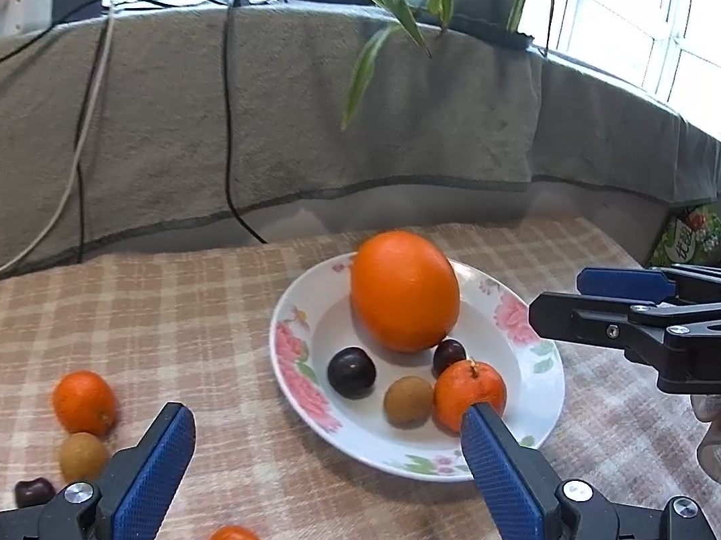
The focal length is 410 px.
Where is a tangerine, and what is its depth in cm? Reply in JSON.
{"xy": [404, 285], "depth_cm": 22.9}
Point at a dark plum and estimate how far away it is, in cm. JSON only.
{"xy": [353, 373], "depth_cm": 22.4}
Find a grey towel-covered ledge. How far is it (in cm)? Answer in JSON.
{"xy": [490, 134], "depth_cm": 35.1}
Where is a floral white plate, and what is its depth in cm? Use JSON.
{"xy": [311, 325], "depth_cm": 25.1}
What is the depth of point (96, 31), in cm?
21.2
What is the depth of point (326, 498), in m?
0.189
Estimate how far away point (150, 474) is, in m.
0.082
